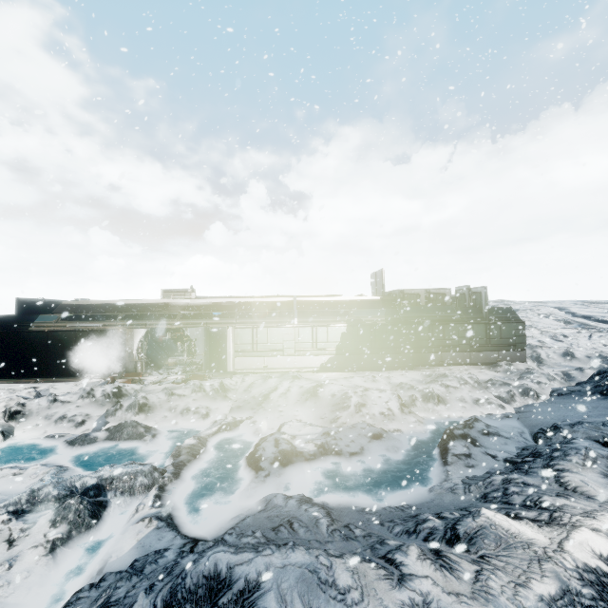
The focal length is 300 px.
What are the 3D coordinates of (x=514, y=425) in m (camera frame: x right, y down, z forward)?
(8.44, 4.86, 12.19)

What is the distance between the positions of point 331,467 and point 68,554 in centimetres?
642

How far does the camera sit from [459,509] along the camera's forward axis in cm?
648

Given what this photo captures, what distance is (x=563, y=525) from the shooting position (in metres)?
4.62

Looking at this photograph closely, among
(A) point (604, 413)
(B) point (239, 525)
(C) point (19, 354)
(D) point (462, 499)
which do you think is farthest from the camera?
(C) point (19, 354)

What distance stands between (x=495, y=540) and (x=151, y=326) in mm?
18496

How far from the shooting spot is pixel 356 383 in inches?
627

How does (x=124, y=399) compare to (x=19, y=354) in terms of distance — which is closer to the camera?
(x=124, y=399)

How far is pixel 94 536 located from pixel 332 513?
5.16m

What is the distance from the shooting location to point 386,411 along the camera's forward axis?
41.3 feet

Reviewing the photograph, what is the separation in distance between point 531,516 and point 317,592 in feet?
13.5

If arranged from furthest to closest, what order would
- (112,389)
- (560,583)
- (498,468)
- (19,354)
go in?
(19,354)
(112,389)
(498,468)
(560,583)

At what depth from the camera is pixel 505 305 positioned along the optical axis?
43.4 meters

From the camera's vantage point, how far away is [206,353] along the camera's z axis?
59.3ft

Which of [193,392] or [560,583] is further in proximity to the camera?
[193,392]

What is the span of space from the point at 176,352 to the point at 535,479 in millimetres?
25483

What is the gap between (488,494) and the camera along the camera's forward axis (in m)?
6.79

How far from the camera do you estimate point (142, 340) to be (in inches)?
683

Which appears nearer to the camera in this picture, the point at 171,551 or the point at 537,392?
the point at 171,551

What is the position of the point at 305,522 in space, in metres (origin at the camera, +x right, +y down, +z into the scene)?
(0.03, 4.36, 6.06)

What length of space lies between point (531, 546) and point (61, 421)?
1552 cm

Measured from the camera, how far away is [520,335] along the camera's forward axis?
1895 cm

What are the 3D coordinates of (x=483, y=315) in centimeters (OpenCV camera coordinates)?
(1149, 76, 1950)
